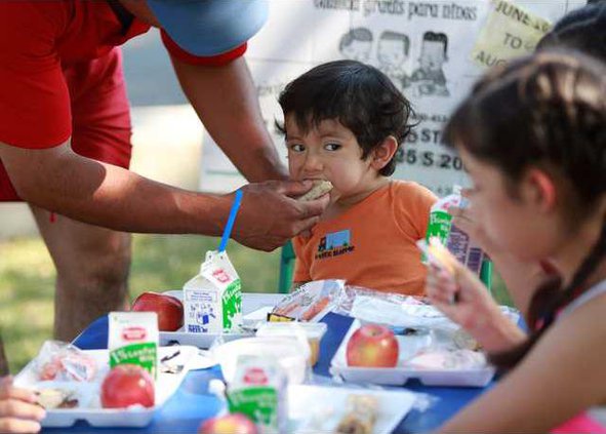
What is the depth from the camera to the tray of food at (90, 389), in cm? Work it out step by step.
Edges: (13, 380), (189, 370)
True size across the view ≈ 32.0 cm
Size in the image = √((189 − 13)² + (380 − 370)²) = 176 px
Focal length ≈ 1100 px
Depth = focal length × true size / size in the image = 1100 × 32.0 / 176 = 200.0 cm
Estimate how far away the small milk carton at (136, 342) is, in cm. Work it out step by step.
Edges: (153, 312), (153, 379)
True size across the view ≈ 12.5 cm
Size in the image = 379 − 312 = 67 px
Depth = focal length × true size / size in the image = 1100 × 12.5 / 67 = 205.2 cm
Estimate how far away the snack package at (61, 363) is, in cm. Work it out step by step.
Edges: (32, 366), (98, 366)
True size across the view ≈ 12.6 cm
Size in the image = 98 − 32 = 66 px
Depth = focal length × true size / size in the image = 1100 × 12.6 / 66 = 210.0 cm
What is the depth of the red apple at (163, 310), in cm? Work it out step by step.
Edges: (131, 309), (183, 309)
True size across the view ≈ 11.5 cm
Size in the image = 183 − 131 = 52 px
Depth = focal length × true size / size in the image = 1100 × 11.5 / 52 = 243.3 cm
